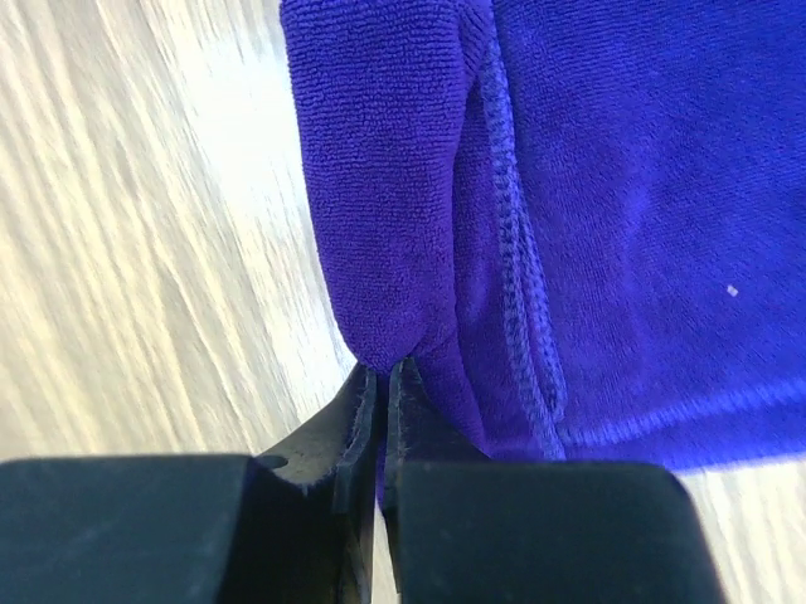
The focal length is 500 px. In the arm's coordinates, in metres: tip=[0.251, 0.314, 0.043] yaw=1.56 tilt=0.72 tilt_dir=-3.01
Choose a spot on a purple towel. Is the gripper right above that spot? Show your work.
Purple towel: at (558, 185)
Spot straight below the gripper: (394, 358)
Gap right in the image ~ 0.048 m
Gap up in the image ~ 0.053 m
Image right, in the arm's axes = (cos(yaw), sin(yaw)) = (cos(1.56), sin(1.56)) = (0.011, 1.000)
Image up, in the arm's axes = (-sin(yaw), cos(yaw)) = (-1.000, 0.011)
Move = gap right * image right + gap up * image up = 0.048 * (0.011, 1.000) + 0.053 * (-1.000, 0.011) = (-0.052, 0.049) m
Target = tip + move = (0.251, 0.314) + (-0.052, 0.049) = (0.199, 0.363) m
Distance to move = sqrt((-0.052)**2 + 0.049**2) = 0.071 m
Lined up (within 0.02 m)? 0.071 >= 0.02, so no
